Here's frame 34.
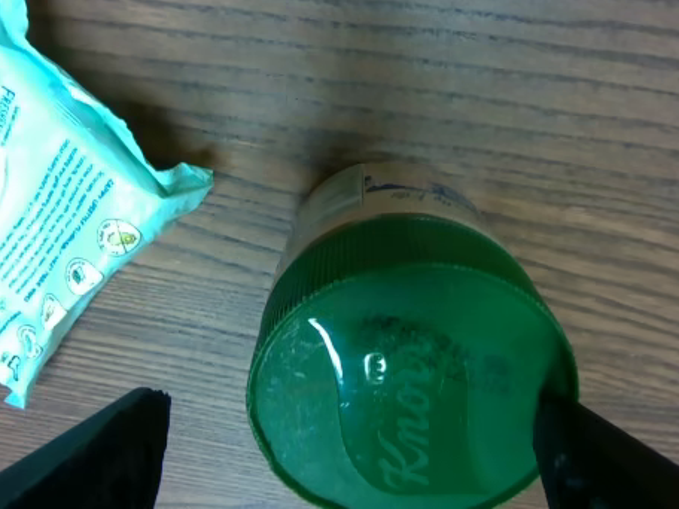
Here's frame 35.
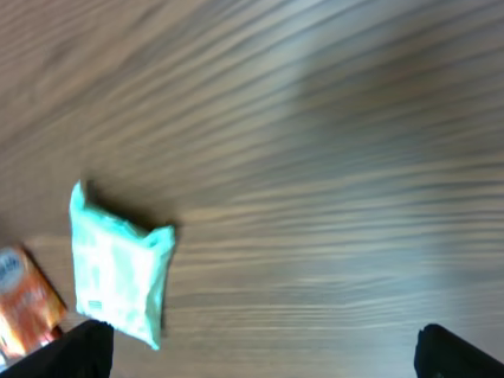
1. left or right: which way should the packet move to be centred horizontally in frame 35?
Right
